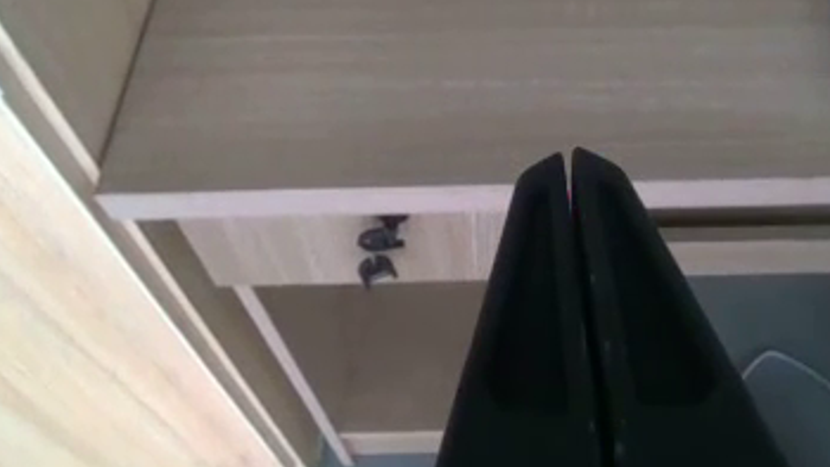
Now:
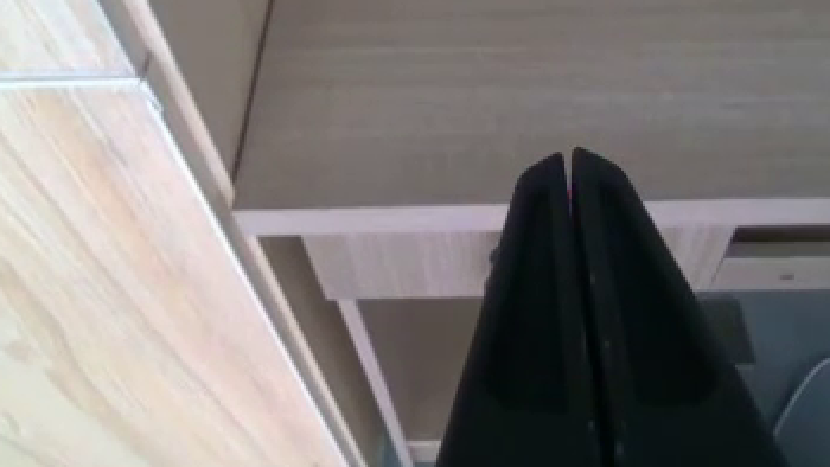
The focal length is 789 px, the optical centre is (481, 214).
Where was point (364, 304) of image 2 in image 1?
[260, 291]
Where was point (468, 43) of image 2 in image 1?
[347, 32]
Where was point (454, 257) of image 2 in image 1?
[329, 241]
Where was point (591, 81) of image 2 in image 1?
[465, 69]
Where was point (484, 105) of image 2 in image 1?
[356, 92]
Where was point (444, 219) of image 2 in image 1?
[307, 203]
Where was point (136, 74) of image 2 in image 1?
out of view
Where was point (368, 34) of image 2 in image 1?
[249, 22]
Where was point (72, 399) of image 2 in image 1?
out of view
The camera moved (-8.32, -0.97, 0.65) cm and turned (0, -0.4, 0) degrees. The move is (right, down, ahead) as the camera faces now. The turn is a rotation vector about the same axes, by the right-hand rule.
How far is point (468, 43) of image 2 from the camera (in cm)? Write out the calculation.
Match in image 1: (347, 32)
Lens distortion: small
Without the rotation = (347, 32) rotated by (0, 0.4, 0) degrees = (353, 32)
Disparity in x = 353 - 468 = -115 px
Pixels from centre = 353 - 481 = -128 px
Depth = (focal length * move right - pixels from centre * move ahead) / disparity = (789 * (-8.32) - (-128) * 0.65) / (-115) = (-6564.48 - (-83.2)) / (-115) = -6481.28 / (-115) = 56.4 cm
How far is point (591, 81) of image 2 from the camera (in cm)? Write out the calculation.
Match in image 1: (465, 69)
Lens distortion: small
Without the rotation = (465, 69) rotated by (0, 0.4, 0) degrees = (471, 69)
Disparity in x = 471 - 591 = -120 px
Pixels from centre = 471 - 481 = -10 px
Depth = (focal length * move right - pixels from centre * move ahead) / disparity = (789 * (-8.32) - (-10) * 0.65) / (-120) = (-6564.48 - (-6.5)) / (-120) = -6557.98 / (-120) = 54.6 cm
